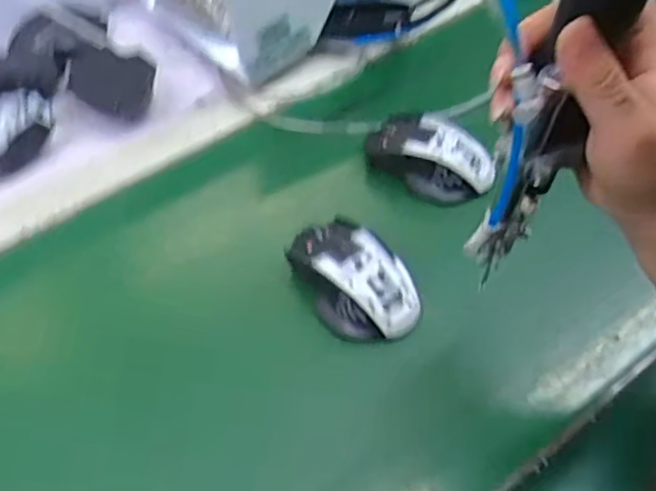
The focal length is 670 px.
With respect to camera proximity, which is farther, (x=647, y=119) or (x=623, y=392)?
(x=623, y=392)

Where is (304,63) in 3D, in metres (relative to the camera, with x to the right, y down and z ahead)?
(-0.025, -0.194, 0.713)

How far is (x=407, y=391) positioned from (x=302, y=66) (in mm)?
365

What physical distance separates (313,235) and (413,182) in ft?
0.372

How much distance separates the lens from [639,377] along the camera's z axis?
0.471m

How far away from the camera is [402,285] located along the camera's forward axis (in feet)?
1.656

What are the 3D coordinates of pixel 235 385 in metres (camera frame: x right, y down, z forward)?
(-0.097, 0.147, 0.699)

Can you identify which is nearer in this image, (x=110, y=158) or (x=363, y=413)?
(x=110, y=158)

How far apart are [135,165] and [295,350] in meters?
0.250

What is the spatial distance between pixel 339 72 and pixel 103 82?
282 millimetres

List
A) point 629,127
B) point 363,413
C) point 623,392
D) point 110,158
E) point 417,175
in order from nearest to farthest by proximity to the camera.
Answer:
point 629,127
point 623,392
point 417,175
point 110,158
point 363,413

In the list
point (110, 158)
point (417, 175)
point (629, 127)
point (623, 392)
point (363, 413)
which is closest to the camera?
point (629, 127)

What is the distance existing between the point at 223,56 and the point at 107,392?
1.212 feet

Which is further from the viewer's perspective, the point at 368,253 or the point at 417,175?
the point at 417,175

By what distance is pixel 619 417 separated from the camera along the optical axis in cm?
44.8

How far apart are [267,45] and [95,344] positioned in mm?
336

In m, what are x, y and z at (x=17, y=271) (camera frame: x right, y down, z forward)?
(-0.278, 0.023, 0.595)

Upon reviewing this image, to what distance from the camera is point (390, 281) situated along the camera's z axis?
50.4cm

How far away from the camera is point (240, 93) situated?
670mm

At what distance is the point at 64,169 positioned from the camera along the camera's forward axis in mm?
633

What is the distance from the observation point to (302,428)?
2.334ft

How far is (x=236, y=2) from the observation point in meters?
0.638

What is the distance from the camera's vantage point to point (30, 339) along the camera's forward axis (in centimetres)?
62.0
